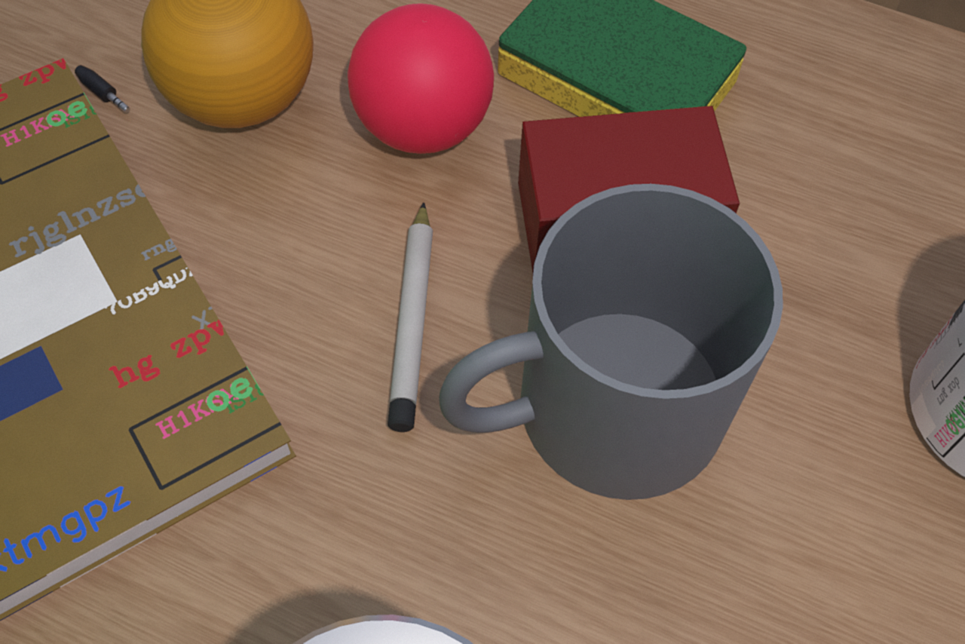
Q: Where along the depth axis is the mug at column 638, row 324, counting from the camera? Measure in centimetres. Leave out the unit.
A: 48.4
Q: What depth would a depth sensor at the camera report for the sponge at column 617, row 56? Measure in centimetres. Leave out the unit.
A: 53.0
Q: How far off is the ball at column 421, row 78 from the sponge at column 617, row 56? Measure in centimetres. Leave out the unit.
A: 10.6
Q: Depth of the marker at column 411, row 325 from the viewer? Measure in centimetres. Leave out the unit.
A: 47.4
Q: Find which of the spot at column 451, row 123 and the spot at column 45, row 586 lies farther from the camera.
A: spot at column 451, row 123
